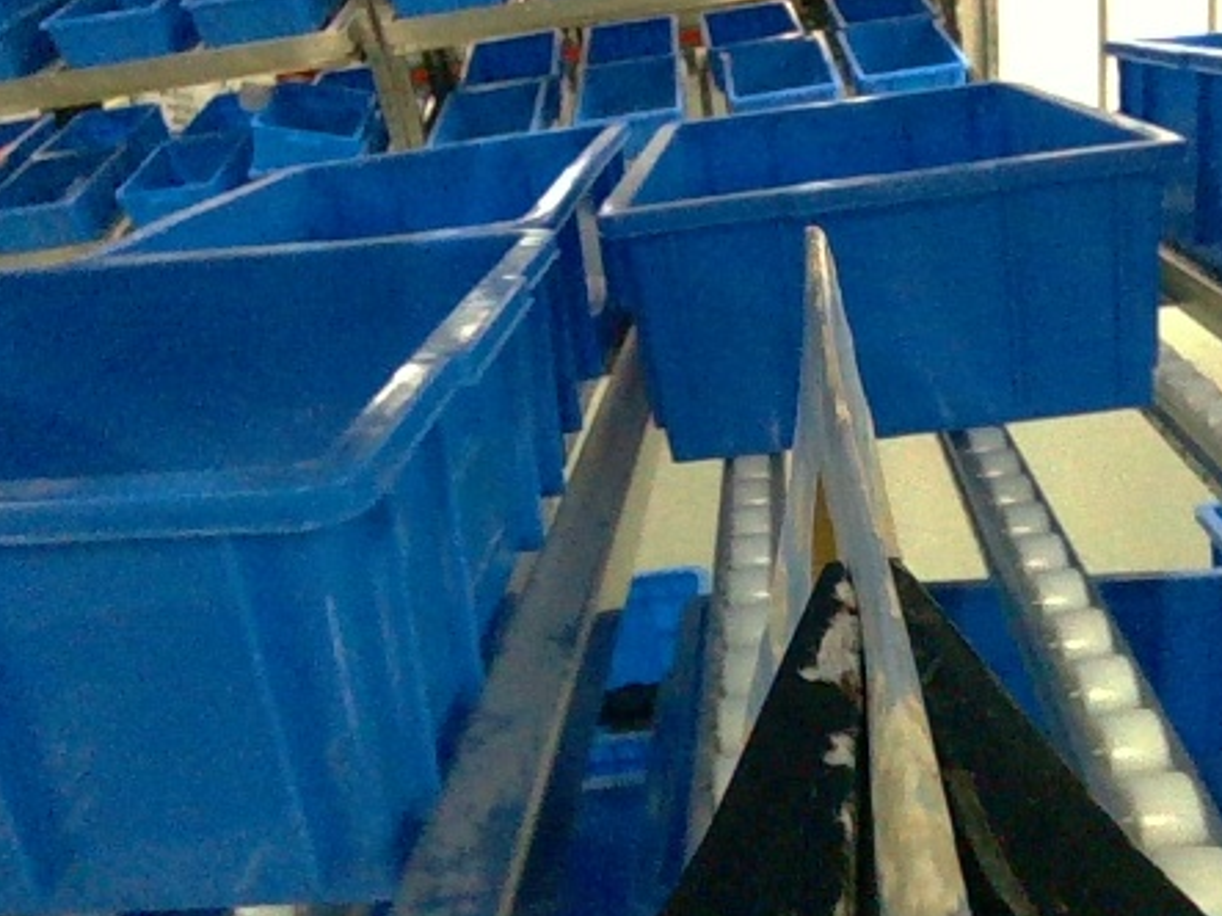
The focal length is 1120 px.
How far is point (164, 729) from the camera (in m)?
0.356
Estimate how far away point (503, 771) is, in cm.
40.8
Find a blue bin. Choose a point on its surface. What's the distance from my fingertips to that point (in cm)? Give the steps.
Where the fingertips would meet: pixel (856, 603), depth ≈ 10.0 cm
Blue bin: pixel (988, 211), depth ≈ 66.8 cm
Forward = object depth − fingertip depth = 66.8 − 10.0 = 56.8 cm
Right of the fingertips ≈ 12.8 cm
Down from the fingertips ≈ -10.7 cm
Straight-line distance = √(forward² + right² + down²) = √(56.8² + 12.8² + (-10.7)²) = 59.2 cm
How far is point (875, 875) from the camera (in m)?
0.072
